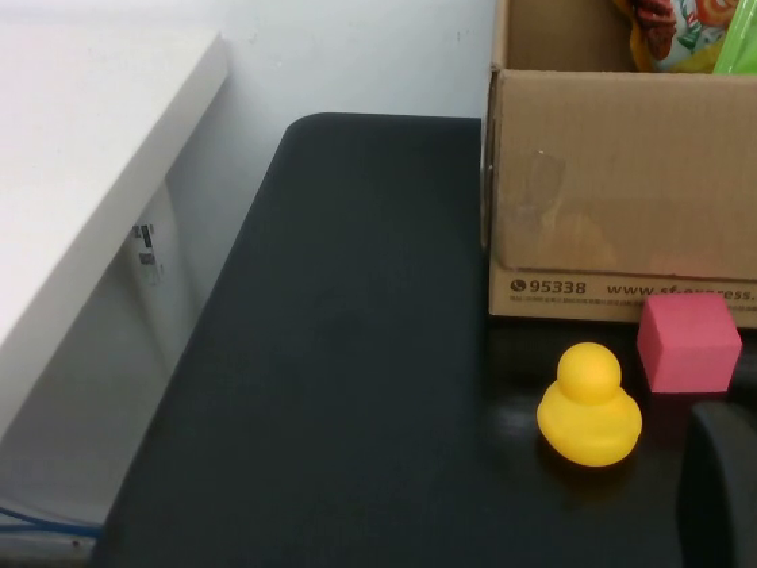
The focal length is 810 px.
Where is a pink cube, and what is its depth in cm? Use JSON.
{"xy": [690, 344], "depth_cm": 38.8}
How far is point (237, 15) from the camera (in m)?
0.59
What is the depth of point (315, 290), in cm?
46.5
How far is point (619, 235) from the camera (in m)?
0.40
